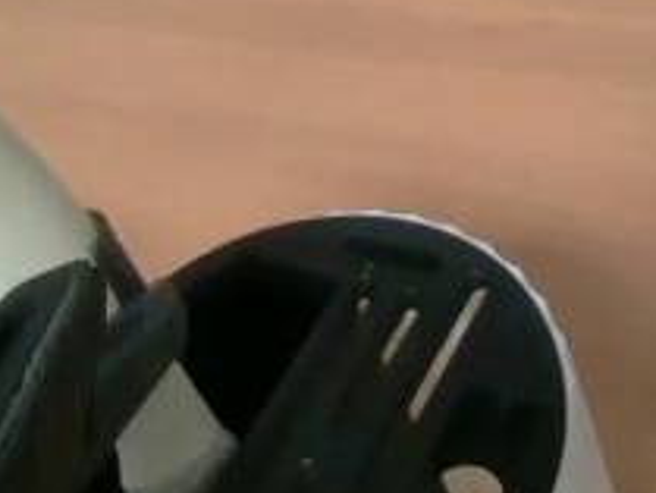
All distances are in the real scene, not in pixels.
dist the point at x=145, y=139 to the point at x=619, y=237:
334 millimetres
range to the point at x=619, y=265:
503 millimetres
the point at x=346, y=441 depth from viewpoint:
254 millimetres
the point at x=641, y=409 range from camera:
446 millimetres
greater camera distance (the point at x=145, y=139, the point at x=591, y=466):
The point at x=145, y=139
